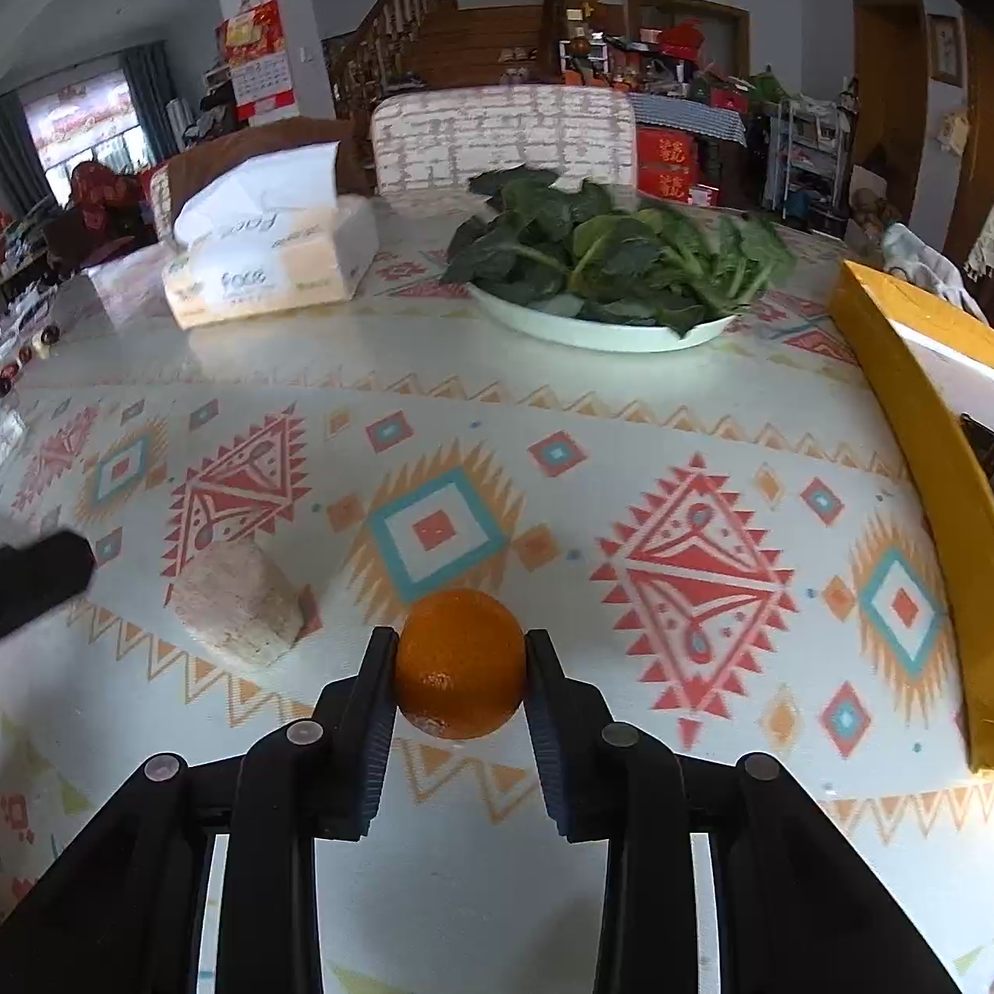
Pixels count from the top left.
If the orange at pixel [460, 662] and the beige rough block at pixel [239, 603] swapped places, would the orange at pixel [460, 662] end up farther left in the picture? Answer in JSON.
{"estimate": "yes"}
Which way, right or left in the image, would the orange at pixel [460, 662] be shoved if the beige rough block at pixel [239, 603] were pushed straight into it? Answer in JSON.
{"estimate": "right"}
